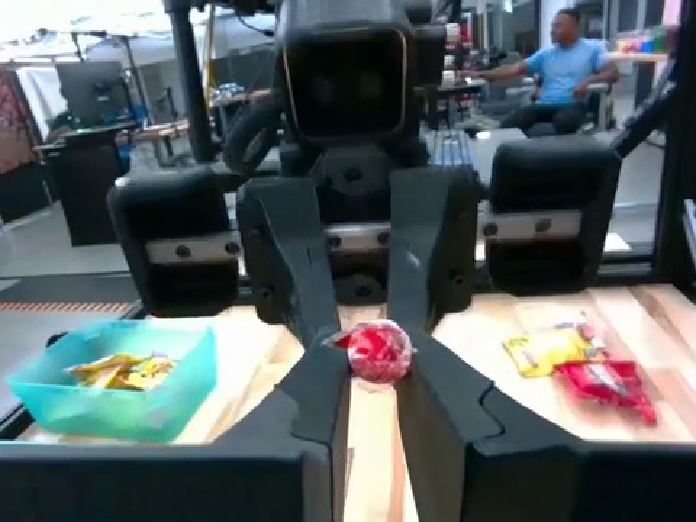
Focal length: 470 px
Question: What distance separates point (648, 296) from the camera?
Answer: The depth is 57.6 centimetres.

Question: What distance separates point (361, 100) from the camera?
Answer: The depth is 17.6 centimetres.

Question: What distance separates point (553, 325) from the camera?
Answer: The depth is 54.3 centimetres.

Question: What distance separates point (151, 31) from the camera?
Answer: The depth is 487.5 centimetres.

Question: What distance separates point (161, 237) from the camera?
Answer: The depth is 18.2 centimetres.

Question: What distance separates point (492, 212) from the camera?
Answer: The depth is 18.5 centimetres.

